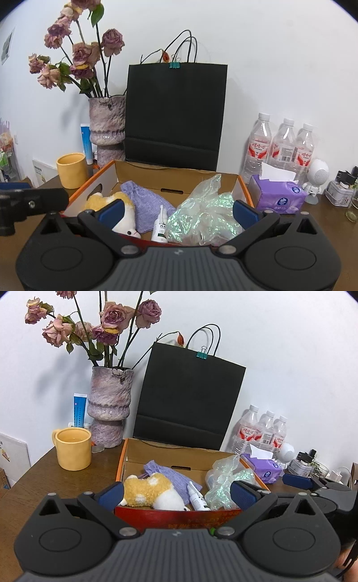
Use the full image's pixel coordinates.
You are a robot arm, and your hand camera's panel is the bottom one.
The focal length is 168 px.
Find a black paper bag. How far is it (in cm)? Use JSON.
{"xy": [190, 398], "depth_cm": 42.8}
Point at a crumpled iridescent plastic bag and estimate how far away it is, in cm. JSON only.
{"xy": [223, 481], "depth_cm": 33.6}
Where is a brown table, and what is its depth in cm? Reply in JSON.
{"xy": [44, 474], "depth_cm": 30.0}
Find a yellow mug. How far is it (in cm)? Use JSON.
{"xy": [73, 449], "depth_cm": 32.8}
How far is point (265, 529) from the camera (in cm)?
5.5
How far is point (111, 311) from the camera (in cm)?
24.4
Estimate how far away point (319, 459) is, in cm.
67.7
